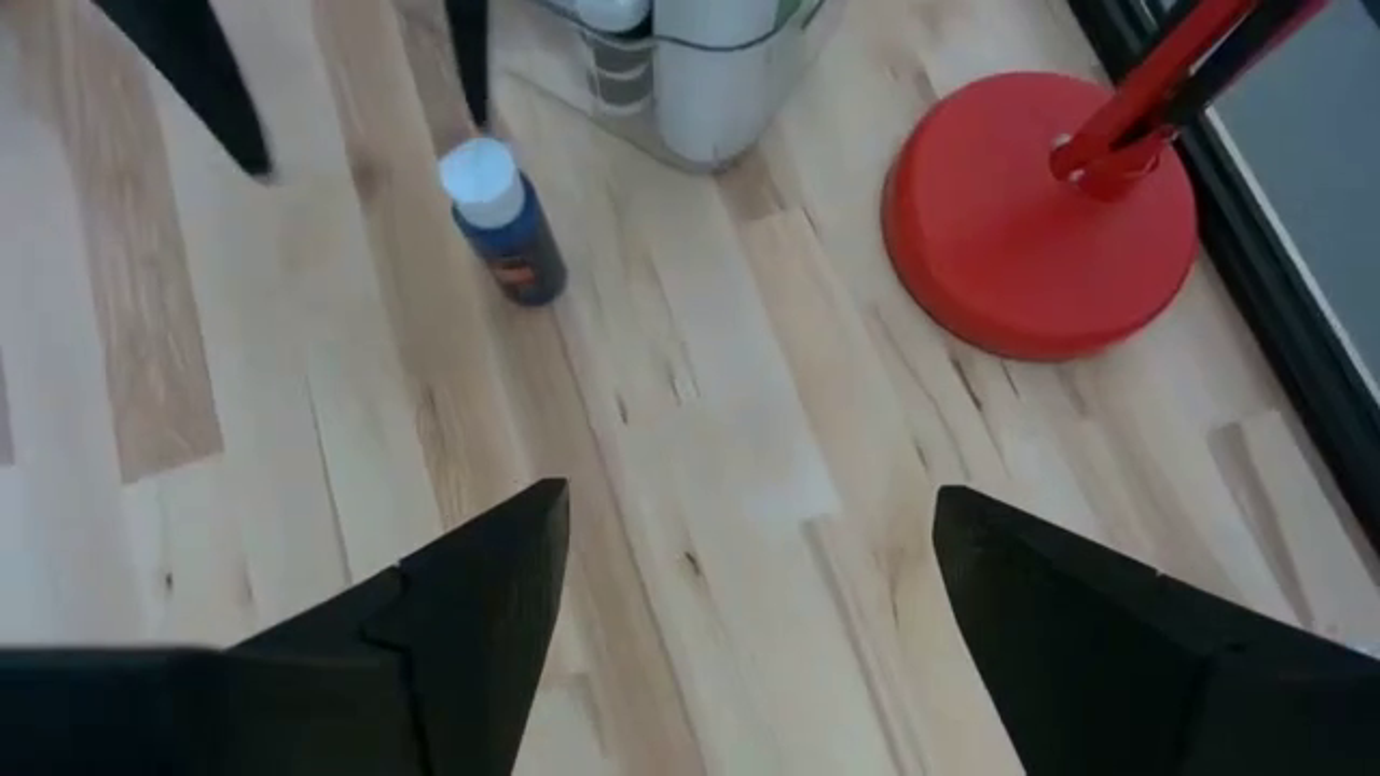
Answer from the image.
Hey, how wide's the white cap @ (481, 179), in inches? About 1.0 inches.
